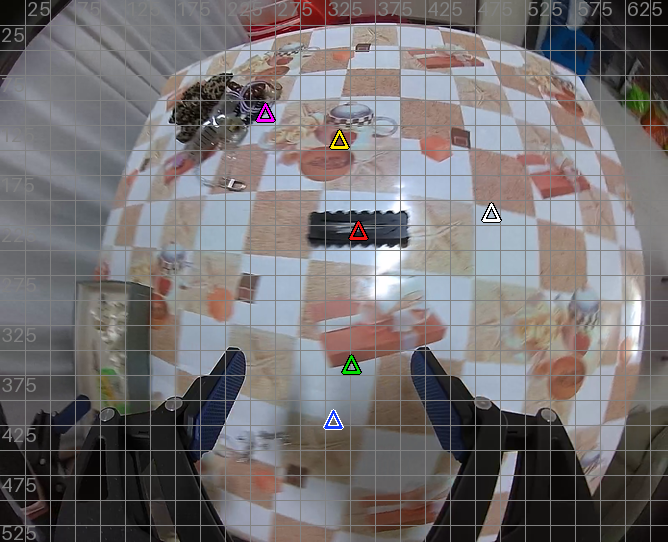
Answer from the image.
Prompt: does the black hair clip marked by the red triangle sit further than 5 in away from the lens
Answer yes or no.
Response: yes

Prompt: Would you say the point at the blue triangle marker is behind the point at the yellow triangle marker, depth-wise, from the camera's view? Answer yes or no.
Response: no

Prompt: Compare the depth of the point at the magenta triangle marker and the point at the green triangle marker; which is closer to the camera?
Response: the point at the green triangle marker

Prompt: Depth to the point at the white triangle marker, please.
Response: 7.1 in

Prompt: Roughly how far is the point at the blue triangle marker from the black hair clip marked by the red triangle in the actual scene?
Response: 6.0 in

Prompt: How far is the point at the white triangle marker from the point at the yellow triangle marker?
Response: 6.1 in

